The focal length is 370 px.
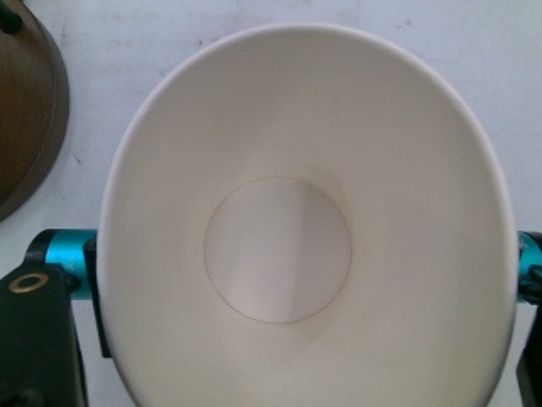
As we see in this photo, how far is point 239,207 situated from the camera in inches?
4.69

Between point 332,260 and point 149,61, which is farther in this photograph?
point 149,61

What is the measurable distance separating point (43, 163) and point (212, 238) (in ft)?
0.236

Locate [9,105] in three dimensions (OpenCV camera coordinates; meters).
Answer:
(-0.095, -0.035, 0.128)

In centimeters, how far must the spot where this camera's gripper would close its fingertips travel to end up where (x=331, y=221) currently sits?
1.7

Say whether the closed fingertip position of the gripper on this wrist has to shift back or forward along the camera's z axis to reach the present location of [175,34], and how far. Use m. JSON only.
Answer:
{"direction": "forward", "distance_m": 0.033}

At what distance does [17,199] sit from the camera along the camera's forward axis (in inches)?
5.09

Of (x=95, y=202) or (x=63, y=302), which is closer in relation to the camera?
(x=63, y=302)

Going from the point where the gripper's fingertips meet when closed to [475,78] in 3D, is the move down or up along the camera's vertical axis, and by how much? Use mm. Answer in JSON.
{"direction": "up", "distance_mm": 58}

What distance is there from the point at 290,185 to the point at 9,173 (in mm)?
100

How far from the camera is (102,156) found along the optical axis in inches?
5.45

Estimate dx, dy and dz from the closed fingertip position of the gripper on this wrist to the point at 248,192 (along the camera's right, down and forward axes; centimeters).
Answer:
(-1.1, -1.1, 0.6)

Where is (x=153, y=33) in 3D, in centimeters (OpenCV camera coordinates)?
(-4.8, -6.9, 14.6)

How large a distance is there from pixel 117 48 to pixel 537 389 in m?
0.164

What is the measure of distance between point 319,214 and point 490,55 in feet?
0.338

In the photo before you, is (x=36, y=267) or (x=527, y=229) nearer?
(x=36, y=267)

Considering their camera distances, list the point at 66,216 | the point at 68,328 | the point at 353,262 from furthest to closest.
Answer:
the point at 66,216 > the point at 353,262 > the point at 68,328

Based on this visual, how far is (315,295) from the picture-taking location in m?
0.117

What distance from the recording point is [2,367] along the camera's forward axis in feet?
0.156

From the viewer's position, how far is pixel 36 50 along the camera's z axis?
0.434 ft

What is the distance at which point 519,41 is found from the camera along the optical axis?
15.5 cm

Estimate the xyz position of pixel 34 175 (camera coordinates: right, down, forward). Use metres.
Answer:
(-0.087, -0.010, 0.130)

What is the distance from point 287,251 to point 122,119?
0.083 metres

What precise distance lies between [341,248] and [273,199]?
0.027m

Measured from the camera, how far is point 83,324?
0.381 ft

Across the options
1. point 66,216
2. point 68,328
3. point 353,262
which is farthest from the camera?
point 66,216

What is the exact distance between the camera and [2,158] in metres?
0.125
